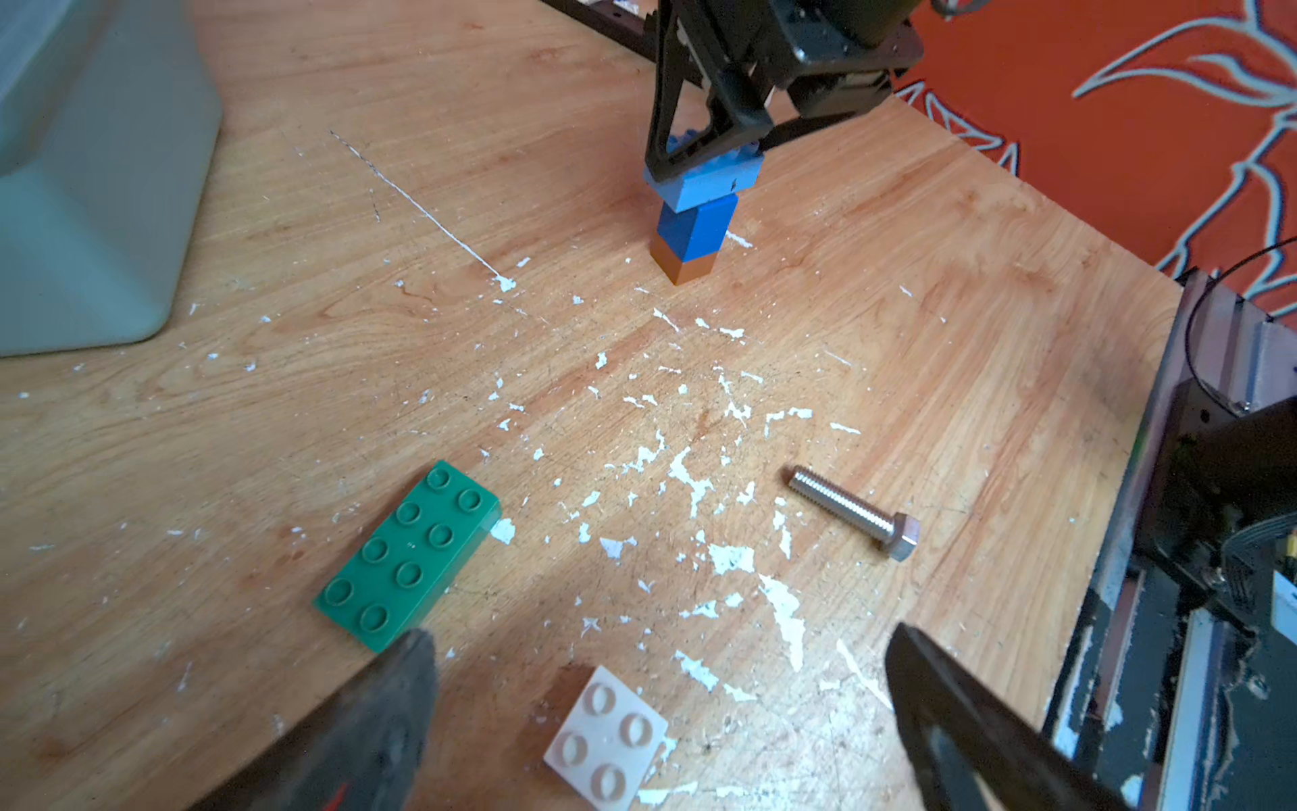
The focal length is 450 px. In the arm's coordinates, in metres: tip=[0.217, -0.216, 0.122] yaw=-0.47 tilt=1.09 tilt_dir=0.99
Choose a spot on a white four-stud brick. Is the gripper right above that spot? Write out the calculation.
White four-stud brick: pixel (607, 736)
Spot straight below the gripper: (609, 682)
Error right in the picture ≈ 0.000 m
Error up in the picture ≈ -0.016 m
Picture right, in the arm's axes = (cos(yaw), sin(yaw)) = (cos(-0.47), sin(-0.47)) = (0.892, -0.453)
Picture up, in the arm's axes = (-sin(yaw), cos(yaw)) = (0.453, 0.892)
Move = error right × picture right + error up × picture up = 0.000 × (0.892, -0.453) + (-0.016) × (0.453, 0.892) = (-0.007, -0.014) m
New position = tip + move = (0.217, -0.216) + (-0.007, -0.014) = (0.210, -0.230) m
Length of the move = √((-0.007)² + (-0.014)²) = 0.016 m
Lined up (within 0.02 m)? 0.016 < 0.02, so yes
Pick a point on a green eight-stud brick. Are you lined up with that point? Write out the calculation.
Green eight-stud brick: pixel (409, 554)
Spot straight below the gripper: (609, 682)
Error right in the picture ≈ -0.080 m
Error up in the picture ≈ 0.040 m
Picture right, in the arm's axes = (cos(yaw), sin(yaw)) = (cos(-0.47), sin(-0.47)) = (0.892, -0.453)
Picture up, in the arm's axes = (-sin(yaw), cos(yaw)) = (0.453, 0.892)
Move = error right × picture right + error up × picture up = -0.080 × (0.892, -0.453) + 0.040 × (0.453, 0.892) = (-0.053, 0.072) m
New position = tip + move = (0.217, -0.216) + (-0.053, 0.072) = (0.164, -0.144) m
Length of the move = √((-0.053)² + 0.072²) = 0.089 m
Lined up (within 0.02 m)? 0.089 ≥ 0.02, so no
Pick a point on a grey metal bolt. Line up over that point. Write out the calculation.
Grey metal bolt: pixel (852, 513)
Spot straight below the gripper: (609, 682)
Error right in the picture ≈ 0.122 m
Error up in the picture ≈ 0.071 m
Picture right, in the arm's axes = (cos(yaw), sin(yaw)) = (cos(-0.47), sin(-0.47)) = (0.892, -0.453)
Picture up, in the arm's axes = (-sin(yaw), cos(yaw)) = (0.453, 0.892)
Move = error right × picture right + error up × picture up = 0.122 × (0.892, -0.453) + 0.071 × (0.453, 0.892) = (0.141, 0.008) m
New position = tip + move = (0.217, -0.216) + (0.141, 0.008) = (0.358, -0.208) m
Length of the move = √(0.141² + 0.008²) = 0.141 m
Already lined up (within 0.02 m)? 0.141 ≥ 0.02, so no
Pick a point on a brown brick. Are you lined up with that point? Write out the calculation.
Brown brick: pixel (687, 271)
Spot straight below the gripper: (609, 682)
Error right in the picture ≈ 0.041 m
Error up in the picture ≈ 0.222 m
Picture right, in the arm's axes = (cos(yaw), sin(yaw)) = (cos(-0.47), sin(-0.47)) = (0.892, -0.453)
Picture up, in the arm's axes = (-sin(yaw), cos(yaw)) = (0.453, 0.892)
Move = error right × picture right + error up × picture up = 0.041 × (0.892, -0.453) + 0.222 × (0.453, 0.892) = (0.137, 0.179) m
New position = tip + move = (0.217, -0.216) + (0.137, 0.179) = (0.354, -0.037) m
Length of the move = √(0.137² + 0.179²) = 0.225 m
Lined up (within 0.02 m)? 0.225 ≥ 0.02, so no
